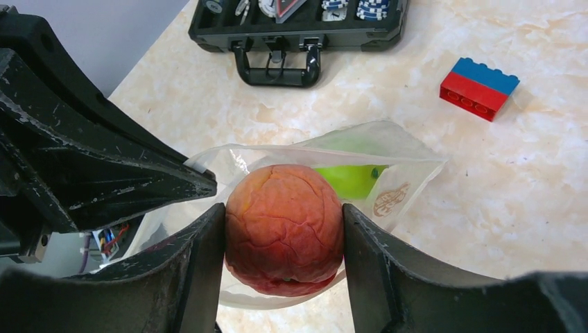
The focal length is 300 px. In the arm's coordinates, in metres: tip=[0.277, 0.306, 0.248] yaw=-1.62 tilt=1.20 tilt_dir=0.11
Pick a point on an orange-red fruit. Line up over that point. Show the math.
Orange-red fruit: pixel (284, 232)
Going straight down, the gripper lands at: (286, 209)
Offset right in the picture ≈ 0.010 m
Offset up in the picture ≈ -0.014 m
Picture right, in the arm's axes = (cos(yaw), sin(yaw)) = (cos(-1.62), sin(-1.62)) = (-0.049, -0.999)
Picture up, in the arm's axes = (-sin(yaw), cos(yaw)) = (0.999, -0.049)
Move = offset right · picture right + offset up · picture up = 0.010 · (-0.049, -0.999) + (-0.014) · (0.999, -0.049) = (-0.014, -0.009) m
New position = tip + move = (0.277, 0.306) + (-0.014, -0.009) = (0.263, 0.297) m
Length of the move = √((-0.014)² + (-0.009)²) = 0.017 m
Lined up already (within 0.02 m)? 0.017 < 0.02, so yes
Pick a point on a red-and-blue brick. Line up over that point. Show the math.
Red-and-blue brick: pixel (479, 86)
Going straight down, the gripper lands at: (286, 209)
Offset right in the picture ≈ 0.140 m
Offset up in the picture ≈ 0.152 m
Picture right, in the arm's axes = (cos(yaw), sin(yaw)) = (cos(-1.62), sin(-1.62)) = (-0.049, -0.999)
Picture up, in the arm's axes = (-sin(yaw), cos(yaw)) = (0.999, -0.049)
Move = offset right · picture right + offset up · picture up = 0.140 · (-0.049, -0.999) + 0.152 · (0.999, -0.049) = (0.145, -0.147) m
New position = tip + move = (0.277, 0.306) + (0.145, -0.147) = (0.422, 0.159) m
Length of the move = √(0.145² + (-0.147)²) = 0.206 m
Lined up already (within 0.02 m)? 0.206 ≥ 0.02, so no
